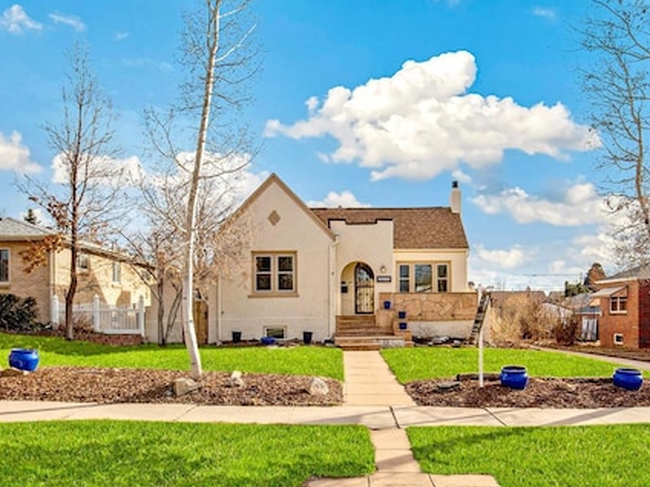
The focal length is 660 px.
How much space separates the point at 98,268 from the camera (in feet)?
91.4

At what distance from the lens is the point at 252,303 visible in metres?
24.7

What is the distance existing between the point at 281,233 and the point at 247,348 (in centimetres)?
528

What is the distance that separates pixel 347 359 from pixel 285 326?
20.6 feet

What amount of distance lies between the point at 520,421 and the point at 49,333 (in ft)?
58.1

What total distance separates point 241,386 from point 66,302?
12976mm

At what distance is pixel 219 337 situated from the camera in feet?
80.5

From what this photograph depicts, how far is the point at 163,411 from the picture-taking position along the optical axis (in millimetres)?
10369

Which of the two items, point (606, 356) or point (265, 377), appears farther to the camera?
point (606, 356)

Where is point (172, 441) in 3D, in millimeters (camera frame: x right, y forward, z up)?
(-1840, 8140, -2400)

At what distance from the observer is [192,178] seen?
12413mm

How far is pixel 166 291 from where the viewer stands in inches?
984

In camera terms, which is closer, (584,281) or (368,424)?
(368,424)

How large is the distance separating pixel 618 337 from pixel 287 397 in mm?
24523

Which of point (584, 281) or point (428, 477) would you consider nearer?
point (428, 477)

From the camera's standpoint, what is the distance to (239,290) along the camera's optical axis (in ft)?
81.1

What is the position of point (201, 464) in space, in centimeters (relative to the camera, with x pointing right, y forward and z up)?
(-131, 717, -236)

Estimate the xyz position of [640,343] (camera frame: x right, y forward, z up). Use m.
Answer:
(13.99, 28.84, -4.47)

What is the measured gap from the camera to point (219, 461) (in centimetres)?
727

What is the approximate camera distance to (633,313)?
29490 millimetres

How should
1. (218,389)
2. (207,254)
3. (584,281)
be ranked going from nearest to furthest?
(218,389)
(207,254)
(584,281)

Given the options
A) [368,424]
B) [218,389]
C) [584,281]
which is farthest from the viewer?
[584,281]

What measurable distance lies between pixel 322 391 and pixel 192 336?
2587 millimetres
